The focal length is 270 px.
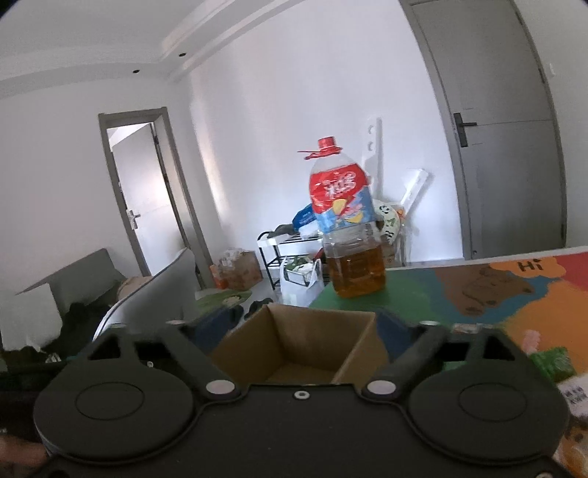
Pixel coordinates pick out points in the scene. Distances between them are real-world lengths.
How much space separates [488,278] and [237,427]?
508mm

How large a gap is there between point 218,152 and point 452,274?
2466 millimetres

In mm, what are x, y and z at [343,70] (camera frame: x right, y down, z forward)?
(300, -1231, 1669)

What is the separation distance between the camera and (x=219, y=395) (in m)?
0.053

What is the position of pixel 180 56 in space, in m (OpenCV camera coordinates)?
(-1.176, -1.806, 2.008)

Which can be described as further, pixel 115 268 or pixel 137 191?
pixel 137 191

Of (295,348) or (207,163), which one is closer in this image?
(295,348)

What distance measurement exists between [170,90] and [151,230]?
159.6 centimetres

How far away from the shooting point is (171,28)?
5.304 ft

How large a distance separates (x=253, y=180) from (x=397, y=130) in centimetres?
130.4

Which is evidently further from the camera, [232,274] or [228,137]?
[232,274]

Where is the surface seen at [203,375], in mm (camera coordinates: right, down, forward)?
(-25, 33, 60)

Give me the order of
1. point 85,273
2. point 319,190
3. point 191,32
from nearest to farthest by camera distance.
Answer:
1. point 319,190
2. point 85,273
3. point 191,32

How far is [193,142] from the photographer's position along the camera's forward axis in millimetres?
2579

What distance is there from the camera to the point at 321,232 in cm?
49.4

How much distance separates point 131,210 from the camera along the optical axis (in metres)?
2.730

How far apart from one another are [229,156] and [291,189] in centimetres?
72.9

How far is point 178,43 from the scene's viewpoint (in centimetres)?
178.4

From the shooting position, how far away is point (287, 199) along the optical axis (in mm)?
2291

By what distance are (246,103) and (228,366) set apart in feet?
7.586

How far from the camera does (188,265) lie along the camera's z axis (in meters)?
0.574

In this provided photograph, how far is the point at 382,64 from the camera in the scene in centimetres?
153.4

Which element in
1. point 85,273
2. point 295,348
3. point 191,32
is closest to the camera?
point 295,348
